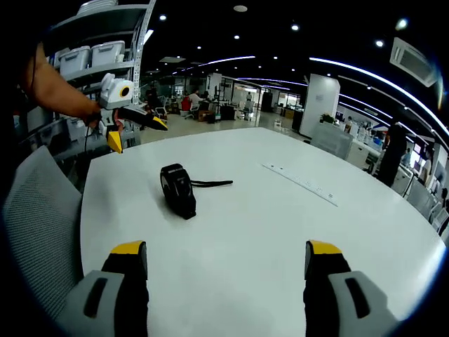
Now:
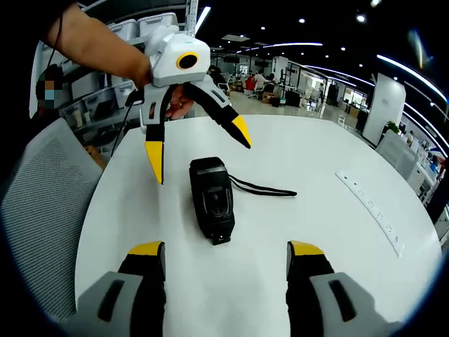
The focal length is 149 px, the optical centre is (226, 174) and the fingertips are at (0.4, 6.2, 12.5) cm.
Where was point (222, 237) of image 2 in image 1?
[191, 212]
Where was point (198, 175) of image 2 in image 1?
[169, 173]
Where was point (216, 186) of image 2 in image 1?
[181, 177]
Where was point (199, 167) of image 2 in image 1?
[168, 169]
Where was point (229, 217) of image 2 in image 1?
[191, 196]
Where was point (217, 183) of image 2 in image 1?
[181, 176]
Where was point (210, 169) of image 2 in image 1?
[175, 169]
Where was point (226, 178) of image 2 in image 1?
[186, 174]
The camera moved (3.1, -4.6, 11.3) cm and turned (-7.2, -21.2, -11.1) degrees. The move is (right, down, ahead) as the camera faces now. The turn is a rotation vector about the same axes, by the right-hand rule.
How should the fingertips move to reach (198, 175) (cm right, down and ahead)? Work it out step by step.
Match in image 1: (169, 173)
Lens distortion: too large to triangulate
Depth ≈ 15.9 cm
Right of the camera = (x - centre x) * depth / focal length = (198 - 226) * 15.9 / 149 = -3.0 cm
Down from the camera = (y - centre y) * depth / focal length = (175 - 174) * 15.9 / 149 = 0.1 cm
Offset = (right, down, depth) - fingertips = (-3.0, 0.1, 15.9) - (0.4, 6.2, 12.5) = (-3.4, -6.1, 3.4) cm
Would the fingertips close on that exact spot? no
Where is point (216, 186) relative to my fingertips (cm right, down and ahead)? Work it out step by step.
Match in image 1: (181, 177)
Lens distortion: small
With the camera's turn undone = (181, 177) rotated by (7.2, 21.2, 11.1) degrees = (239, 155)
Parallax in y = 155 - 186 = -31 px
Pixels from centre = 155 - 174 = -19 px
Depth = (focal length * move down - pixels from centre * move ahead) / parallax = (149 * (-4.6) - (-19) * 11.3) / (-31) = (-685.4 - (-214.7)) / (-31) = -470.7 / (-31) = 15.2 cm
Right of the camera = (x - centre x) * depth / focal length = (216 - 226) * 15.2 / 149 = -1.0 cm
Down from the camera = (y - centre y) * depth / focal length = (186 - 174) * 15.2 / 149 = 1.2 cm
Offset = (right, down, depth) - fingertips = (-1.0, 1.2, 15.2) - (0.4, 6.2, 12.5) = (-1.4, -5.0, 2.7) cm
Would the fingertips close on that exact spot? no
